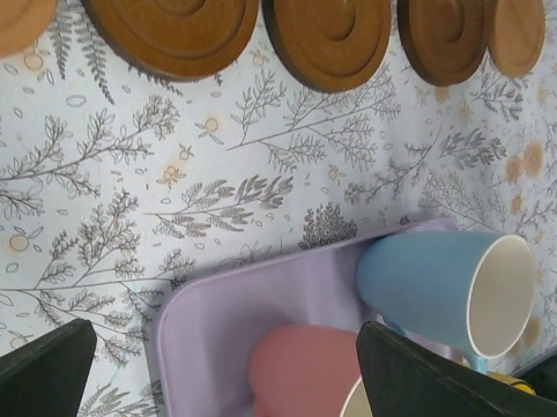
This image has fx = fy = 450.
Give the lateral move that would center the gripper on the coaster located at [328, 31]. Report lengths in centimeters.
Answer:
Right by 7.0 centimeters
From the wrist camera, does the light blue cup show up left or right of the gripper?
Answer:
Right
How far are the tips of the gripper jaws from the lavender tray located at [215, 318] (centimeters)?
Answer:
Roughly 15.2 centimeters
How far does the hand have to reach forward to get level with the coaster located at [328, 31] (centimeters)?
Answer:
Roughly 24.7 centimeters
